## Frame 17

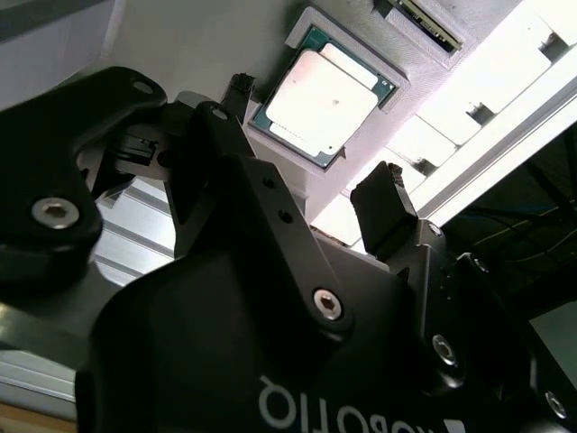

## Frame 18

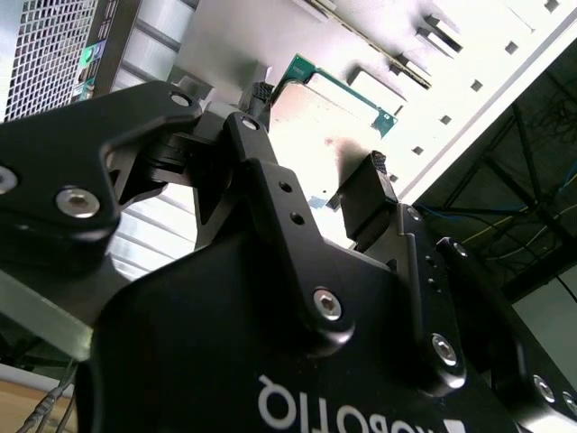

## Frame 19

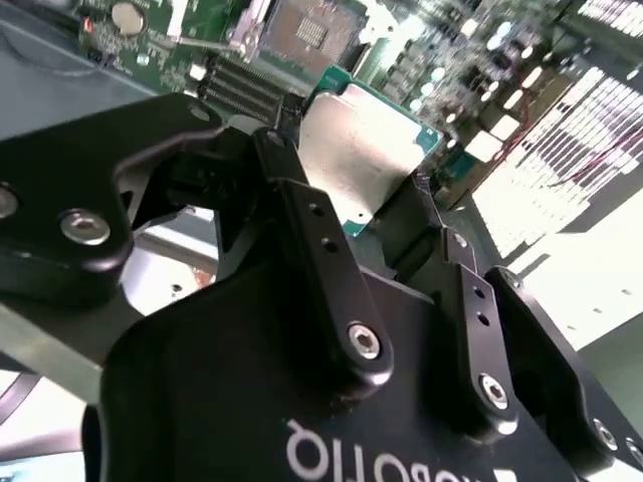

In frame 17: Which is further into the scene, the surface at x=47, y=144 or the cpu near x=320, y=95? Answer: cpu near x=320, y=95
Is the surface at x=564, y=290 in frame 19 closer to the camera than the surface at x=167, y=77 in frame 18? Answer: No.
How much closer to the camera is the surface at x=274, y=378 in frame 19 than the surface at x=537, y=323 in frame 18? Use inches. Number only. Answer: 45
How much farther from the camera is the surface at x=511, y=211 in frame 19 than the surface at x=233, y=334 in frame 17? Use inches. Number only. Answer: 13
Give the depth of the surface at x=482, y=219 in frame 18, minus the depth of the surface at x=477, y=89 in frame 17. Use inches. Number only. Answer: 48
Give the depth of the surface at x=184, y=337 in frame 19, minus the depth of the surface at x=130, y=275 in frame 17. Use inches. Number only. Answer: -9
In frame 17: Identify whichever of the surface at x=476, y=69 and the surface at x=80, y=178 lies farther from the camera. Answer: surface at x=476, y=69
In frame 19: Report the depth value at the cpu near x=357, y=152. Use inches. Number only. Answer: 6
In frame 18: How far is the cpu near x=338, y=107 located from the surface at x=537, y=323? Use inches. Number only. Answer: 55
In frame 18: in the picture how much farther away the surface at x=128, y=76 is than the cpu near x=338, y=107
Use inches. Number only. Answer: 7
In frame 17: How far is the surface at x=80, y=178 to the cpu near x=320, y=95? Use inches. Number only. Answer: 5
